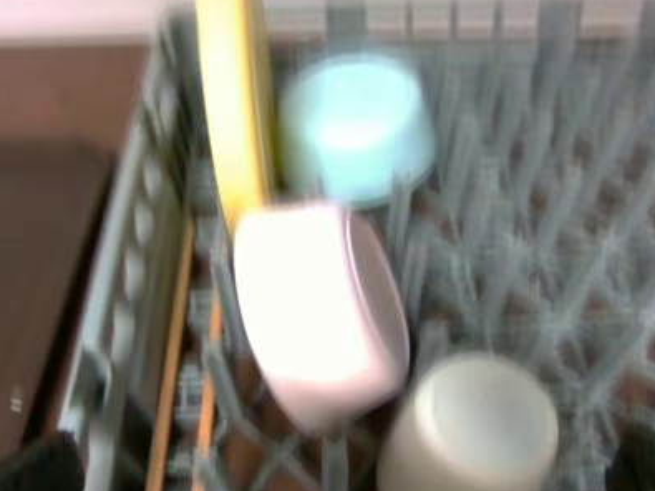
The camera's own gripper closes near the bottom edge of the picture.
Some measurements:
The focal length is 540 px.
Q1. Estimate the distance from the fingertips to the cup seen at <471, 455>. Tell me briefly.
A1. Roughly 12.3cm.

